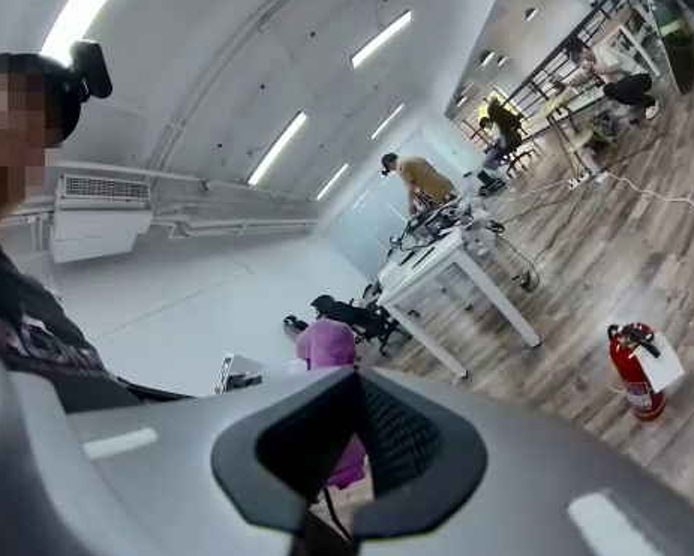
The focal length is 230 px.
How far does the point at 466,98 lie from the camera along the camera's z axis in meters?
4.298

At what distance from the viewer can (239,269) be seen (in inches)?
132.80

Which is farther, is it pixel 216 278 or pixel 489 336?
pixel 216 278

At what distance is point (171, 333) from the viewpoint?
1.934 metres

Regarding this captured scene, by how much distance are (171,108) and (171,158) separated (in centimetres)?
82.6

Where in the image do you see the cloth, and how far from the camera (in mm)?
(326, 346), 186 mm

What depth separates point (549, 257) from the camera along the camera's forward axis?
1278mm

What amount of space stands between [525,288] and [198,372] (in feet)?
9.282

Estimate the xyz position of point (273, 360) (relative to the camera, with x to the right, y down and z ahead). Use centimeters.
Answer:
(-89.8, 101.6, 266.4)

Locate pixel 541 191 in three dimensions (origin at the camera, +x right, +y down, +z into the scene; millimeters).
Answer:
(2164, -927, 1897)

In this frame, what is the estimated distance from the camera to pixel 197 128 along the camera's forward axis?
219.7 cm

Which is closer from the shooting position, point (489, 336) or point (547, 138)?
point (489, 336)

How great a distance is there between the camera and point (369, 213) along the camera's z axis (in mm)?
5367

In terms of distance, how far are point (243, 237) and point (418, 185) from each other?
3.281m

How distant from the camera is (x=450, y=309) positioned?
206.8cm

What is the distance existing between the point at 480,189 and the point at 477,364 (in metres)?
3.709

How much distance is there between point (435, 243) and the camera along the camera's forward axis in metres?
1.154

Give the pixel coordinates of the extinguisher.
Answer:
(636,370)

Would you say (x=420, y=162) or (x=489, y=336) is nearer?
(x=489, y=336)
